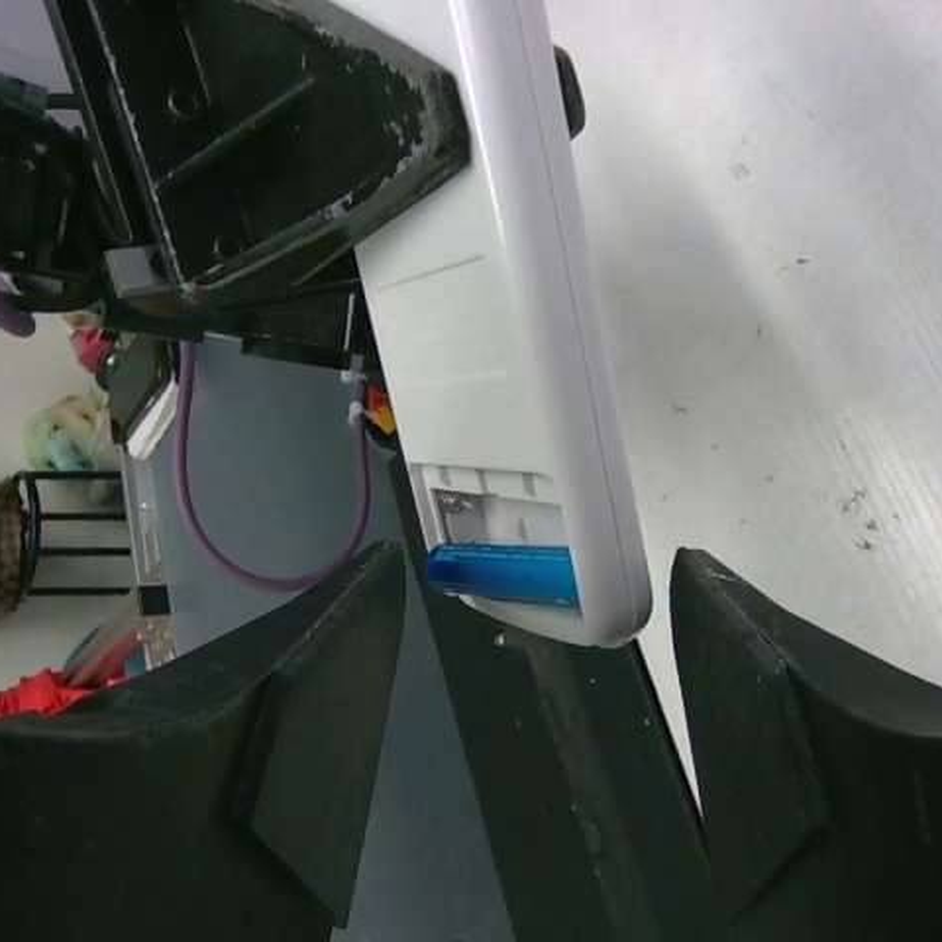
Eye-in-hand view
- camera range to the small bright blue tube-shaped battery: 139 mm
